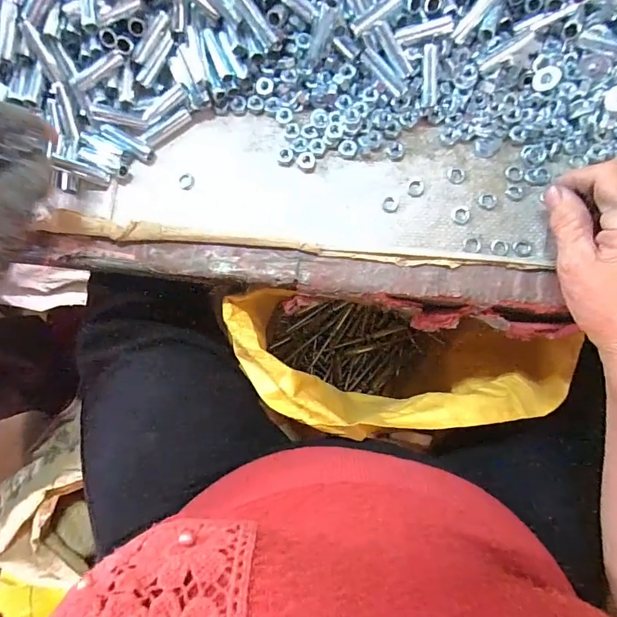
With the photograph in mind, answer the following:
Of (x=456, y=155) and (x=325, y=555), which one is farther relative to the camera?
(x=456, y=155)

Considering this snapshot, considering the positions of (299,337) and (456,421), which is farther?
(299,337)

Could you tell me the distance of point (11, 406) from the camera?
0.680 meters

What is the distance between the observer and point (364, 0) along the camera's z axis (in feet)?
1.010

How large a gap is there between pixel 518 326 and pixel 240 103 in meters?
0.289

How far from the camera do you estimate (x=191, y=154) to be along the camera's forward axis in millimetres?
346

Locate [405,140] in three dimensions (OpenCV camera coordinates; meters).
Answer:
(0.078, -0.135, 0.335)

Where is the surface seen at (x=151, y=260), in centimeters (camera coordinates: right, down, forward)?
(-12.7, -3.9, 33.7)

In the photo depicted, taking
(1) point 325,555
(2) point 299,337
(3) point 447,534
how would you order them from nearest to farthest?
(1) point 325,555
(3) point 447,534
(2) point 299,337

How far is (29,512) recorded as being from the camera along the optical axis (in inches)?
23.13

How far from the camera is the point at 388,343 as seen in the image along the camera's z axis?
2.135 ft

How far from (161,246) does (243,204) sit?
75 millimetres

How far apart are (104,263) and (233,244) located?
0.349 feet

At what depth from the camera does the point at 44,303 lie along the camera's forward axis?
658 mm

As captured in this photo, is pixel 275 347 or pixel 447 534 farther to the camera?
pixel 275 347

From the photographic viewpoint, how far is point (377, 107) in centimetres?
33.1

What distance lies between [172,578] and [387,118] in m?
0.330

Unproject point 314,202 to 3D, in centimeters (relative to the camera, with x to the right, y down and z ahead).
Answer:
(0.5, -8.4, 33.4)

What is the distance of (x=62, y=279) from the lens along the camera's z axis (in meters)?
0.674

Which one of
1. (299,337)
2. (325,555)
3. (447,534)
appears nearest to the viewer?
(325,555)

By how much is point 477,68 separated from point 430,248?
137 millimetres

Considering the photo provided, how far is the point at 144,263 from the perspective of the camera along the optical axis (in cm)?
33.6

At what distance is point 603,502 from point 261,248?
0.325m
